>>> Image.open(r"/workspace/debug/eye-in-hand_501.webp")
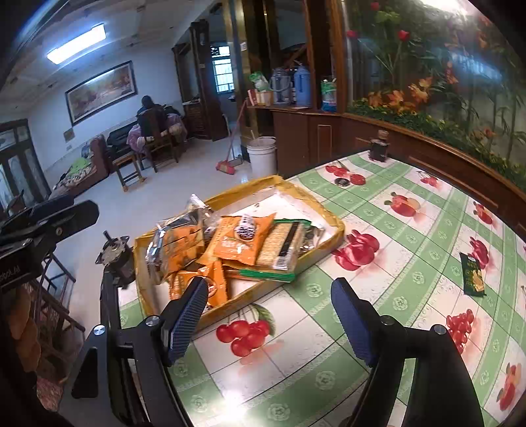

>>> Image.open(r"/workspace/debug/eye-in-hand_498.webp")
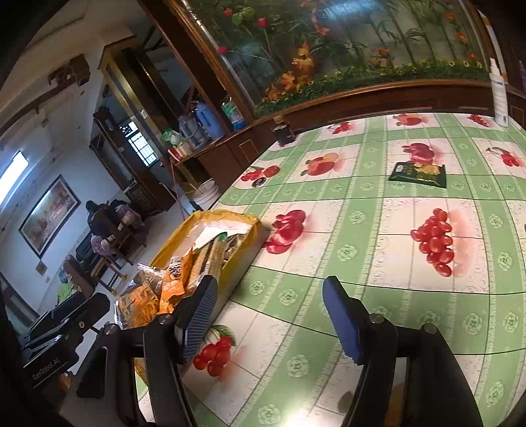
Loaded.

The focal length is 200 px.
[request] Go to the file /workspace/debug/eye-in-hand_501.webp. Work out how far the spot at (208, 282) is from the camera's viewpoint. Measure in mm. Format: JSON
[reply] {"estimate_mm": 241}
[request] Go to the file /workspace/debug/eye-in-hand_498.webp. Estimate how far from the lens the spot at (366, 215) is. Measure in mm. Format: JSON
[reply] {"estimate_mm": 244}
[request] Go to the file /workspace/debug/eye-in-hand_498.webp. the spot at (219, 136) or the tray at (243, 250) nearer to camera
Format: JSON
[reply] {"estimate": "tray at (243, 250)"}
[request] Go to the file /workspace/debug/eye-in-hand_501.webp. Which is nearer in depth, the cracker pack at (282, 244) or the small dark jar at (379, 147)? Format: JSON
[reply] {"estimate": "cracker pack"}
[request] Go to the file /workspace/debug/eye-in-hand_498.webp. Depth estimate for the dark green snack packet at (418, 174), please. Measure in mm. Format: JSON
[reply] {"estimate_mm": 229}
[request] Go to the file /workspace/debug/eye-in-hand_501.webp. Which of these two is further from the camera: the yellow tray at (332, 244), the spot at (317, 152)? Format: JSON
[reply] {"estimate": "spot at (317, 152)"}
